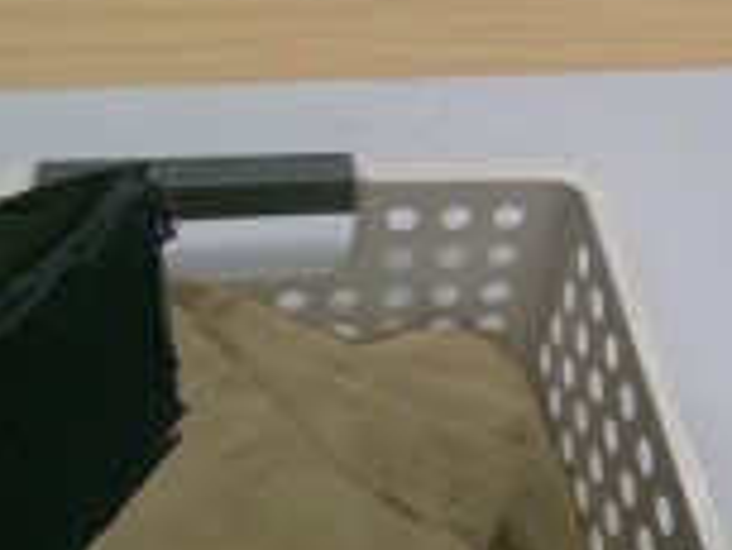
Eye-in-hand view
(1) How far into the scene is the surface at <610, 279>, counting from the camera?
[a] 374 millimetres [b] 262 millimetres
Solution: b
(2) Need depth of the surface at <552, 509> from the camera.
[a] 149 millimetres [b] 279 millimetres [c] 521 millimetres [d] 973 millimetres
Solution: b
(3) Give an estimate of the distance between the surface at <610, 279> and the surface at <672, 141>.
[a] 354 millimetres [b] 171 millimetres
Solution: b
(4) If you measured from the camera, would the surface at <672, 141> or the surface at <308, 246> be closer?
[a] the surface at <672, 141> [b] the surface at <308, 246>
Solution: b
